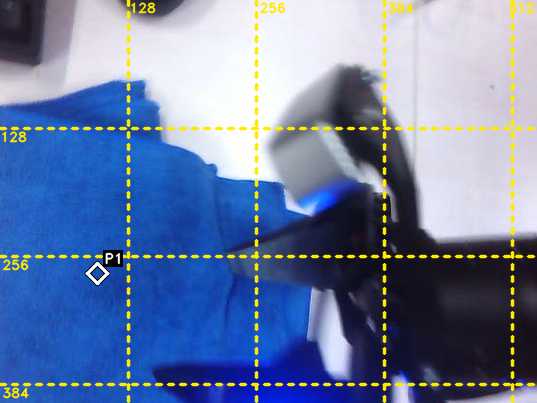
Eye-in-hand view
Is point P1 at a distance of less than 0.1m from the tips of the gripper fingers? no
